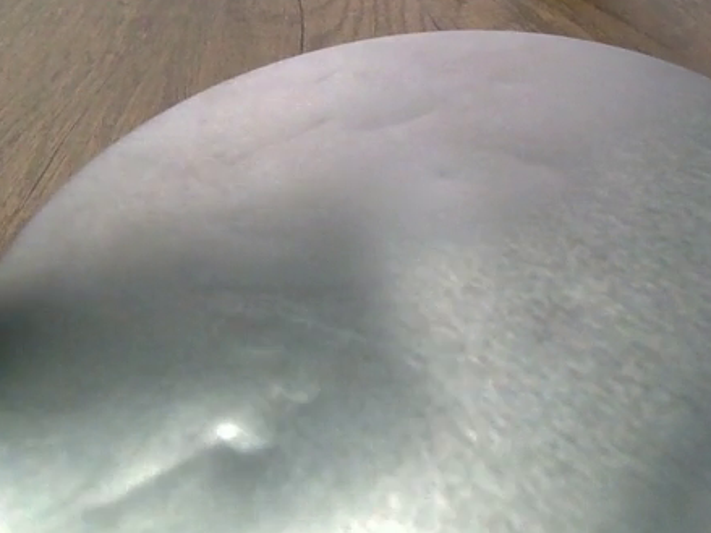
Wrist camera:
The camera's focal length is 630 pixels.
**How far up or down in the gripper frame must the TCP shift to be aligned with the lid at pixel (454, 313)?**
Up: 4.0 centimetres

**What's the camera's distance to the lid at pixel (454, 313)?**
Around 5.2 centimetres

